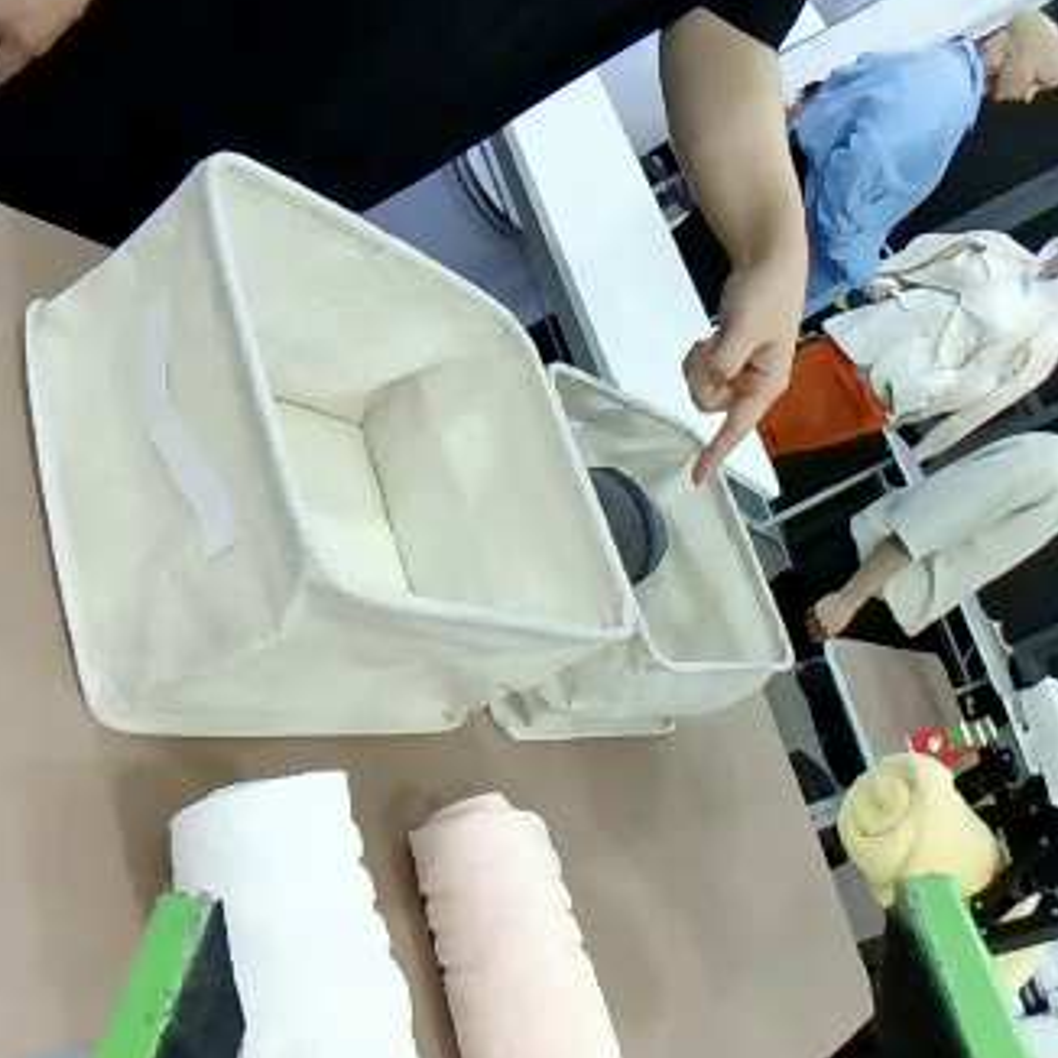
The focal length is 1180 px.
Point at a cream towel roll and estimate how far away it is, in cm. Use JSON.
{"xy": [540, 1056], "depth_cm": 53.8}
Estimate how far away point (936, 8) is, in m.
3.349
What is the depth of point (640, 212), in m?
1.768
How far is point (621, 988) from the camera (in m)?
0.725
